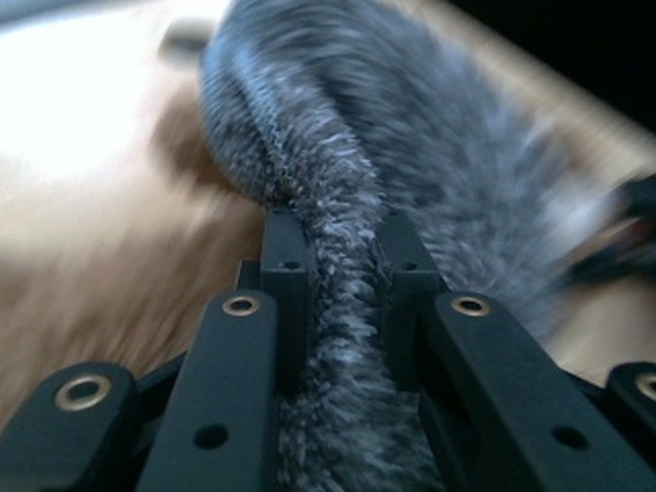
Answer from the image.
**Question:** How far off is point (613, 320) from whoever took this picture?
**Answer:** Its depth is about 28.6 centimeters.

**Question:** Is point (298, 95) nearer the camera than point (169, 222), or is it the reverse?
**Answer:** Point (298, 95) is the nearer one.

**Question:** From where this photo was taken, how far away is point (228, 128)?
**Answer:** Roughly 13.5 centimeters from the viewpoint.

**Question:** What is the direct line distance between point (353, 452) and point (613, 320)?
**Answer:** Close to 26.7 centimeters.

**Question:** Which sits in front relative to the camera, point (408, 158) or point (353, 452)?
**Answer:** It looks like point (353, 452) is nearer.

